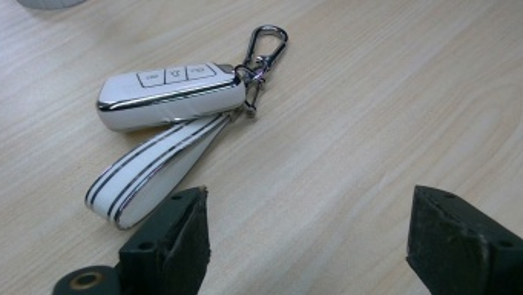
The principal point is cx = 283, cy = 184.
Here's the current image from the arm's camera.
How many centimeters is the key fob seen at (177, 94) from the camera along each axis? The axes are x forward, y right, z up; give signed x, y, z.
(14.9, -4.8, 4.0)
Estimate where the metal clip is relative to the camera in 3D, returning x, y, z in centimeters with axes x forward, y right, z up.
(18.8, -1.6, 6.6)
